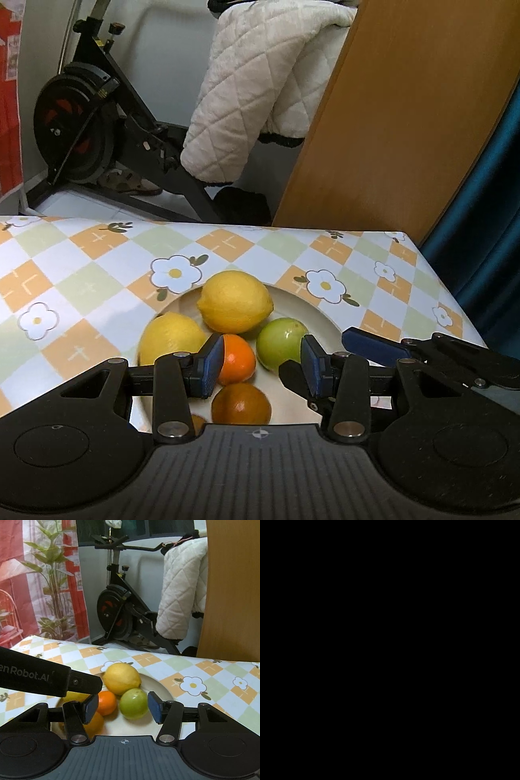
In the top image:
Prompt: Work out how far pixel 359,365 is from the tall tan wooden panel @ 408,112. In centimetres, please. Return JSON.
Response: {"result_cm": 49.1}

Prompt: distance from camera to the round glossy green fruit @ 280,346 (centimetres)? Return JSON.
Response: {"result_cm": 23.6}

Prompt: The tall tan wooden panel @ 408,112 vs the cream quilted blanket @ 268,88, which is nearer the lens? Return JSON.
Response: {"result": "tall tan wooden panel"}

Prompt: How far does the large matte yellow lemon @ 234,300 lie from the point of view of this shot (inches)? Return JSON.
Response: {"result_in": 9.6}

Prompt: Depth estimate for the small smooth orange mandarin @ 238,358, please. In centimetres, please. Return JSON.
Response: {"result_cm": 22.2}

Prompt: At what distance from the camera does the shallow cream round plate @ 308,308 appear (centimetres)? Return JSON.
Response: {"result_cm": 29.8}

